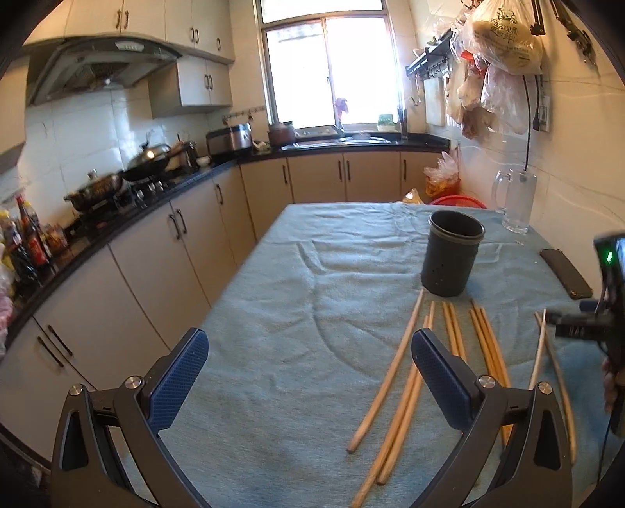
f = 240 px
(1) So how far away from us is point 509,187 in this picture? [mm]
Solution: 418 mm
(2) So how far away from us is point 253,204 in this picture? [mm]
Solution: 1705 mm
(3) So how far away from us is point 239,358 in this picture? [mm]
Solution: 253 mm
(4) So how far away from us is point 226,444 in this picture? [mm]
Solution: 163 mm
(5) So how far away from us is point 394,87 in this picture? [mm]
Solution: 1533 mm
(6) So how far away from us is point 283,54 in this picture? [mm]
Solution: 1555 mm
